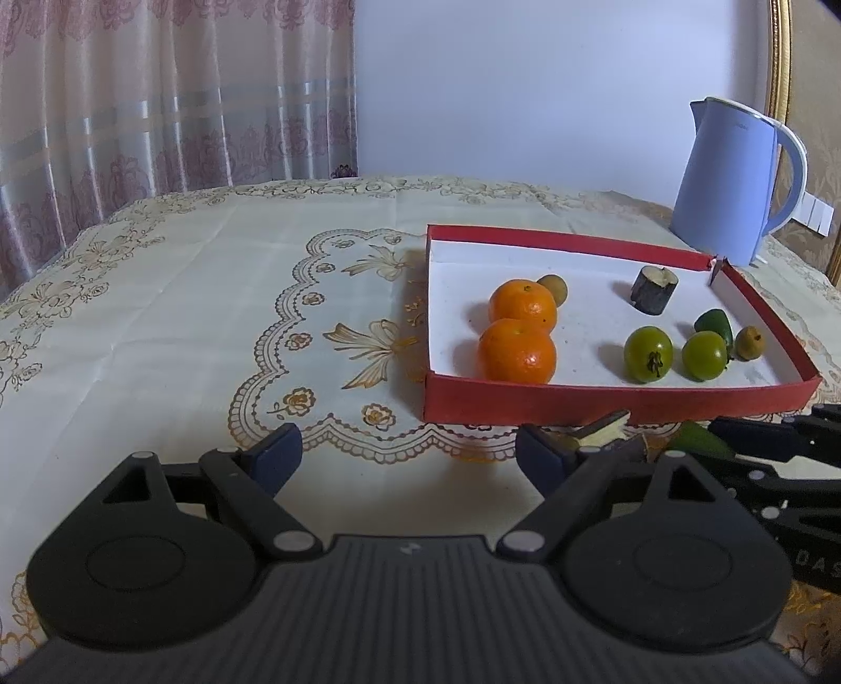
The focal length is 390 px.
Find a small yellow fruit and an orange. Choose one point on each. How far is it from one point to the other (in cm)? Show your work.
Small yellow fruit: at (746, 352), depth ≈ 22.8 cm
Orange: at (515, 350), depth ≈ 19.1 cm
Gap across the image ≈ 21.7 cm
Depth gap = 22.8 − 19.1 = 3.7 cm
Straight-line distance = √(gap across the image² + depth gap²) = √(21.7² + 3.7²) = 22.0 cm
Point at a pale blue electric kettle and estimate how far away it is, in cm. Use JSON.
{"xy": [722, 205], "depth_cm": 38.6}
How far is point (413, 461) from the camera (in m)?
0.174
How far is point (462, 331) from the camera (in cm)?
25.5
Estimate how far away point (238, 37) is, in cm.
64.8
